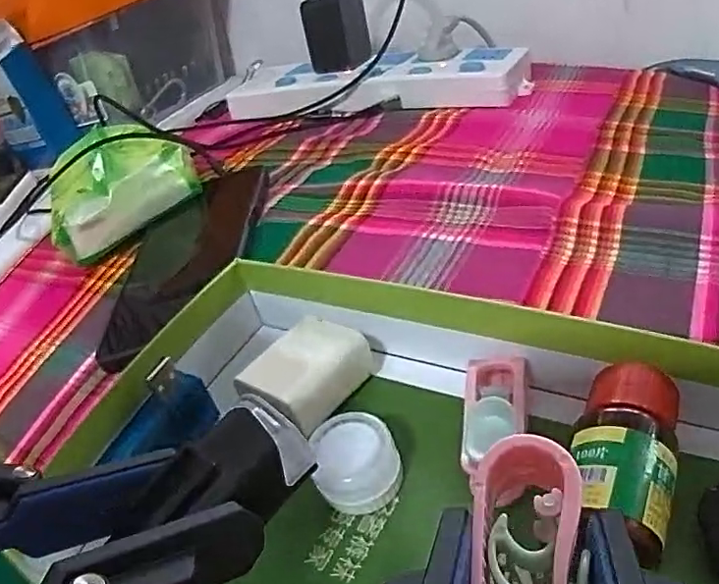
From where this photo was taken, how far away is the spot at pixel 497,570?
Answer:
0.112 meters
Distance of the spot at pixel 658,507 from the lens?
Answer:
0.122 meters
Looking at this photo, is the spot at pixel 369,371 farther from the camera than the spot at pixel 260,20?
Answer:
nope
